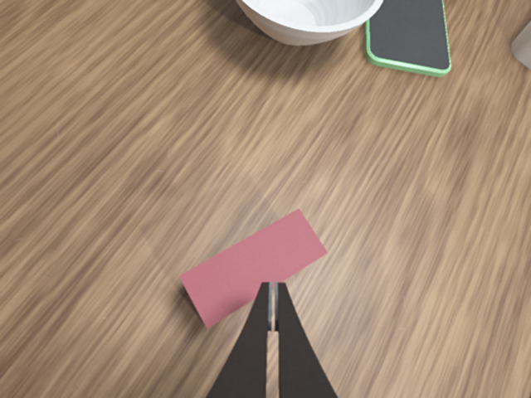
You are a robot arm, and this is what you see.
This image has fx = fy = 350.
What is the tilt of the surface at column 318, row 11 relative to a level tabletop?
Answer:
47°
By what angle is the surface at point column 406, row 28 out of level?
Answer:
0°
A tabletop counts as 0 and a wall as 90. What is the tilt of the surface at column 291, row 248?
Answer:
0°
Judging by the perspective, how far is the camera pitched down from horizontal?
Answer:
68°
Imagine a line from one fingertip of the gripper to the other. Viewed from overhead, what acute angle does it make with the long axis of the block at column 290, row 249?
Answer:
33°
